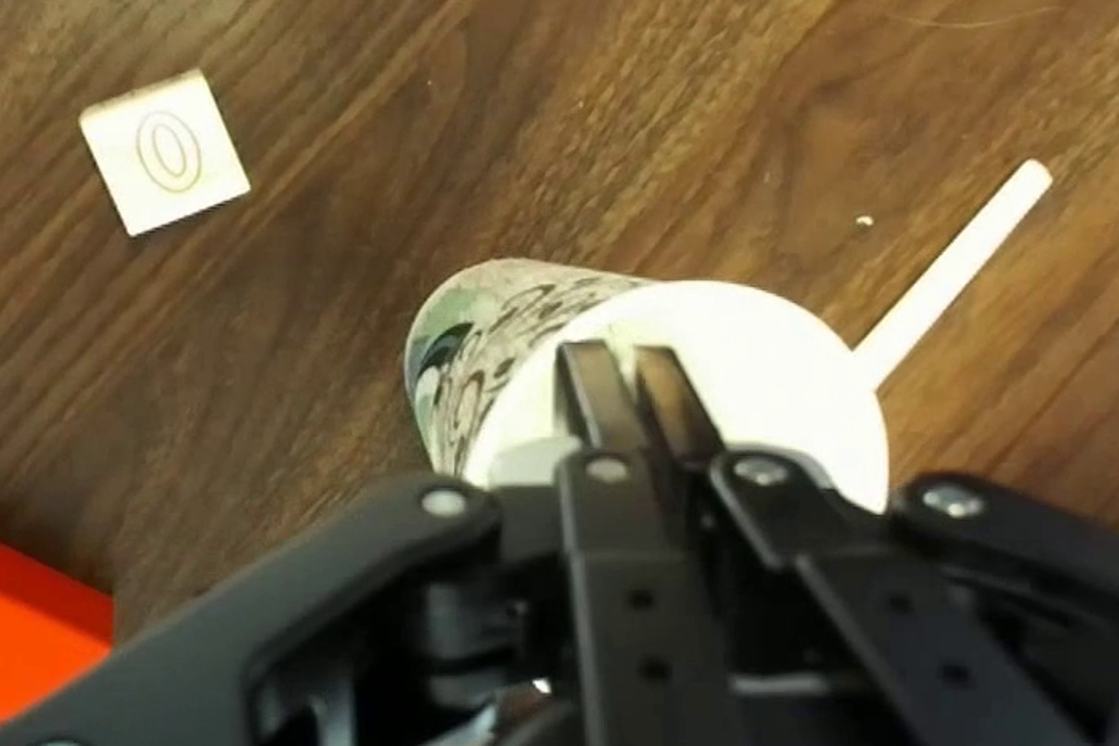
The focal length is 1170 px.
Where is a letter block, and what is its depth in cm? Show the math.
Pixel: (168, 150)
Endpoints: (138, 90), (189, 215)
Apparent size = √((189 − 138)² + (215 − 90)²) = 135 px
Physical size ≈ 3.2 cm
Depth = focal length × physical size / apparent size = 1170 × 3.2 / 135 = 27.7 cm
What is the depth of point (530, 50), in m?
0.322
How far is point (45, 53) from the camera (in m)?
0.294
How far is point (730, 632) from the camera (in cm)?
12.0
